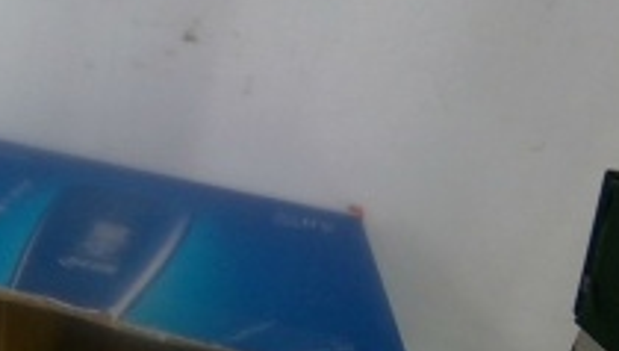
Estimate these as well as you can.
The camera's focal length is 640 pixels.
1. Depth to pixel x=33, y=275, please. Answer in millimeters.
Approx. 222mm
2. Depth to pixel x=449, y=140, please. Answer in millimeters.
Approx. 365mm
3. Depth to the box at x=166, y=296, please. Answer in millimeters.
Approx. 234mm
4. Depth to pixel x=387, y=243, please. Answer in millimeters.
Approx. 382mm
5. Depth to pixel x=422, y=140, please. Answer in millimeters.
Approx. 364mm
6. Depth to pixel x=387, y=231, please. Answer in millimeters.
Approx. 379mm
